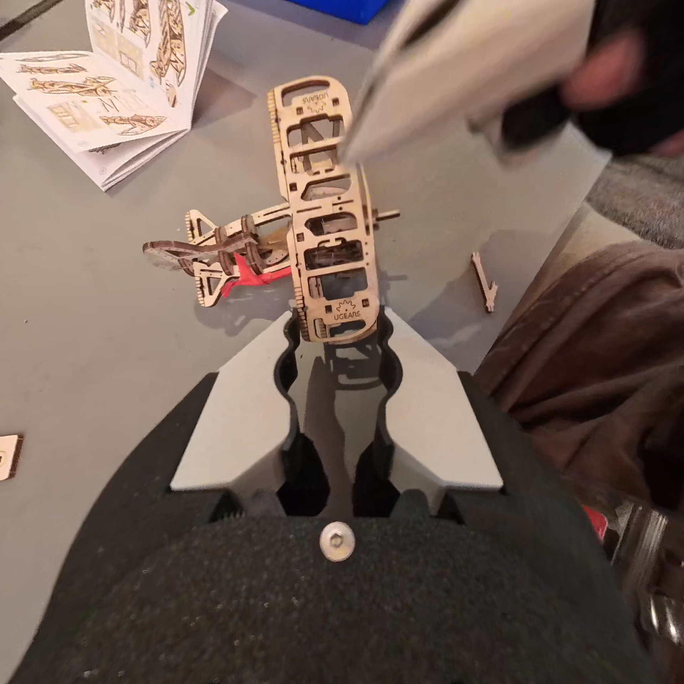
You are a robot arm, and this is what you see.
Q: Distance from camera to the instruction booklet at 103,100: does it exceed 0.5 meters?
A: No
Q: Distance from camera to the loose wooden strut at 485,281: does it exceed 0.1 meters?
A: Yes
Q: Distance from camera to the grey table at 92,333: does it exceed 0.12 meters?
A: Yes
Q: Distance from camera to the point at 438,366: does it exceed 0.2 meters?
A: No
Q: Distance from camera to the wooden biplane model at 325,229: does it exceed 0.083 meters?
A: Yes
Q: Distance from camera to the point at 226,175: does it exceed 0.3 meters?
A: No
